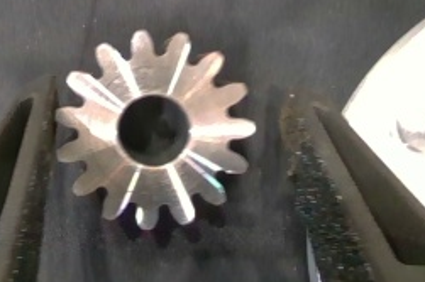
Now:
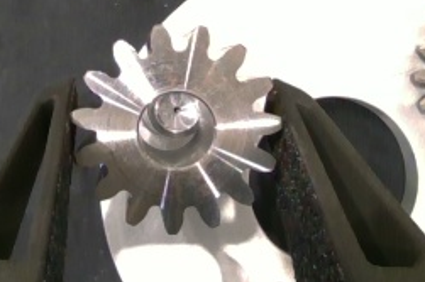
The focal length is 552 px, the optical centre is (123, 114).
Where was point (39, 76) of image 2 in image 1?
[268, 54]
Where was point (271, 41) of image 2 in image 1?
out of view
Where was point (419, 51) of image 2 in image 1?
out of view
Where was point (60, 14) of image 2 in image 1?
out of view
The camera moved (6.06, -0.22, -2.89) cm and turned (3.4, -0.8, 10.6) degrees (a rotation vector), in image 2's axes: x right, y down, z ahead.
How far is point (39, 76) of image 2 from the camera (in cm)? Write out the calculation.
Same point in image 1: (268, 54)
Lens distortion: small
Without the rotation = (268, 54) rotated by (-3.4, 0.8, -10.6) degrees = (265, 60)
Disparity in x = 265 - 39 = 226 px
Pixels from centre = 265 - 123 = 142 px
Depth = (focal length * move right - pixels from centre * move ahead) / disparity = (552 * 6.06 - 142 * (-2.89)) / 226 = (3345.12 - (-410.38)) / 226 = 3755.5 / 226 = 16.6 cm
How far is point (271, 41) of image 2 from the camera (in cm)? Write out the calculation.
Same point in image 1: out of view, so can't triangulate
Depth ≈ 15.9 cm
